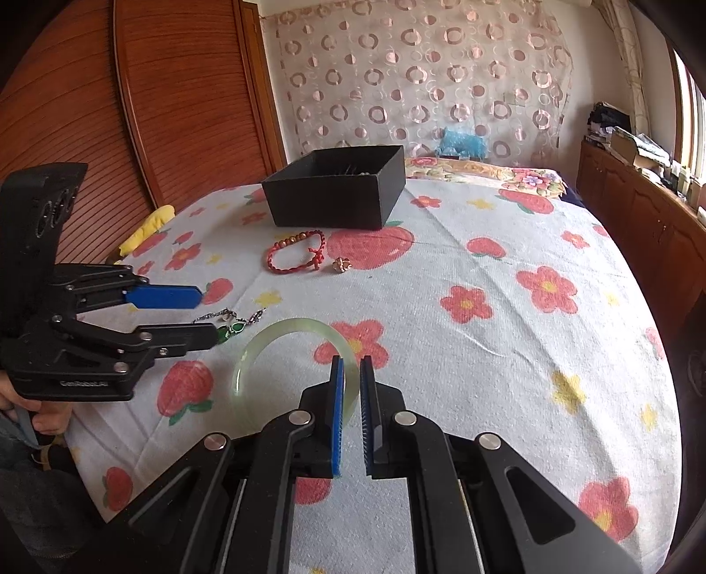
- the surface at (284, 81) → the surface at (393, 443) length: 100.3 inches.
- distant one of the surface at (284, 81), the surface at (331, 523): The surface at (284, 81).
- the surface at (563, 251) distance from lens: 7.7 inches.
- distance between the surface at (336, 66) and the surface at (526, 230): 85.7 inches.
- estimated depth of the surface at (526, 230): 9.0 inches.
- the surface at (336, 66) distance from lens: 60.4 inches.
- viewer distance to the surface at (393, 443): 2.9 inches.
